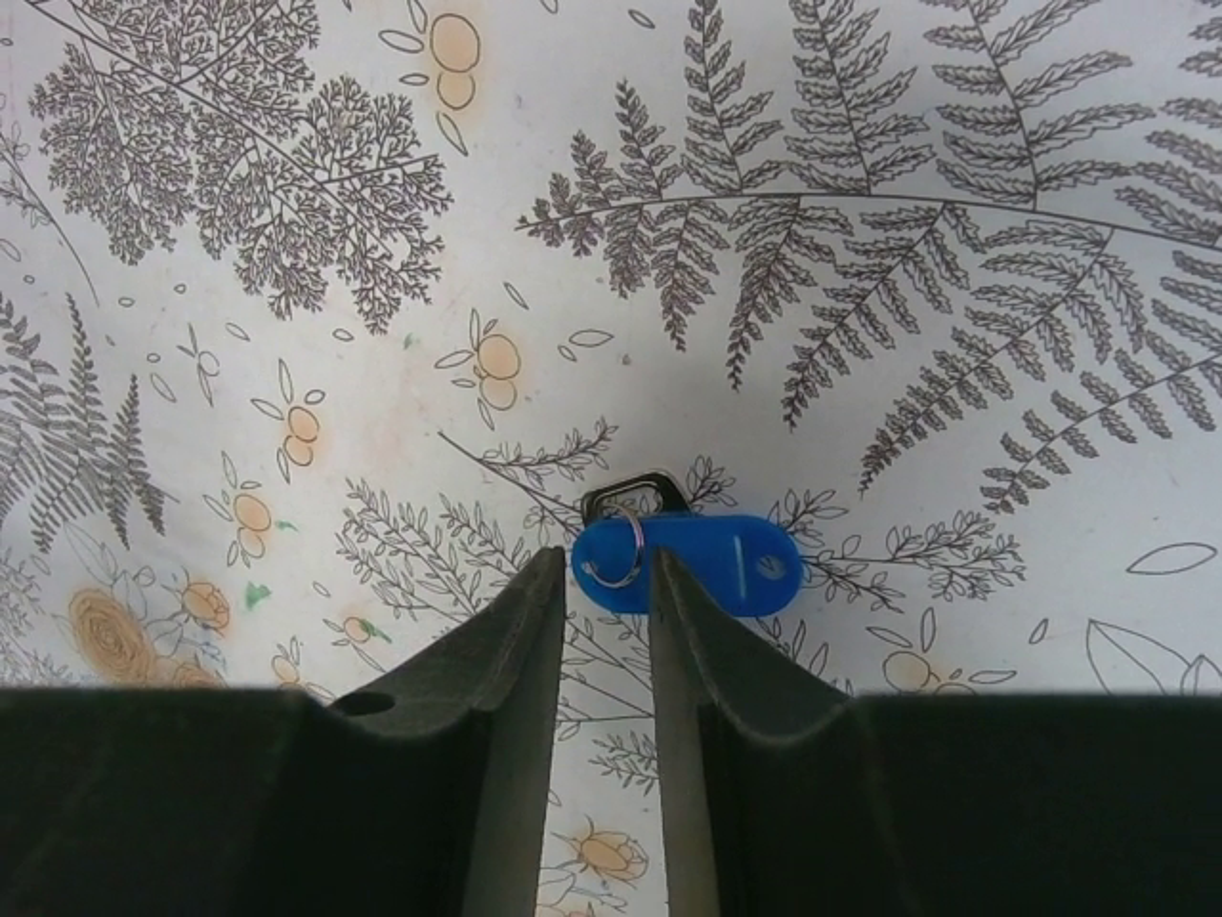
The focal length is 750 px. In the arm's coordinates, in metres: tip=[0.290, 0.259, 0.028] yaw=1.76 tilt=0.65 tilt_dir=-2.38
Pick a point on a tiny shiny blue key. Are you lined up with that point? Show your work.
Tiny shiny blue key: at (745, 558)
Going straight down, the gripper lands at: (616, 551)
Offset right in the image ≈ 0.027 m
Offset up in the image ≈ 0.003 m
Image right, in the arm's axes = (cos(yaw), sin(yaw)) = (cos(1.76), sin(1.76)) = (-0.188, 0.982)
Image up, in the arm's axes = (-sin(yaw), cos(yaw)) = (-0.982, -0.188)
Move = offset right * image right + offset up * image up = 0.027 * (-0.188, 0.982) + 0.003 * (-0.982, -0.188) = (-0.008, 0.026) m
Target = tip + move = (0.290, 0.259) + (-0.008, 0.026) = (0.282, 0.285) m
Length of the move = sqrt((-0.008)^2 + 0.026^2) = 0.027 m
Lined up (within 0.02 m)? 0.027 >= 0.02, so no
